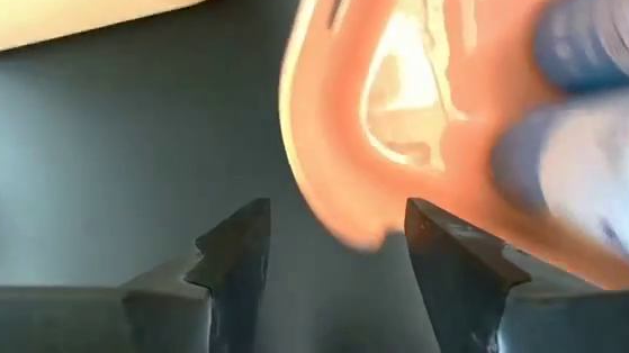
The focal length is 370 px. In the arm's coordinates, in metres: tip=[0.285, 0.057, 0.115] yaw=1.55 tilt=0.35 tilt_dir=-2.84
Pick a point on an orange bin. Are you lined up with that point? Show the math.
Orange bin: pixel (411, 77)
Spot straight below the gripper: (342, 178)
Error right in the image ~ 0.038 m
Error up in the image ~ 0.059 m
Image right, in the arm's axes = (cos(yaw), sin(yaw)) = (cos(1.55), sin(1.55)) = (0.021, 1.000)
Image up, in the arm's axes = (-sin(yaw), cos(yaw)) = (-1.000, 0.021)
Move = error right * image right + error up * image up = 0.038 * (0.021, 1.000) + 0.059 * (-1.000, 0.021) = (-0.058, 0.039) m
New position = tip + move = (0.285, 0.057) + (-0.058, 0.039) = (0.227, 0.096) m
Distance to move = sqrt((-0.058)**2 + 0.039**2) = 0.070 m
Lined up (within 0.02 m)? 0.070 >= 0.02, so no
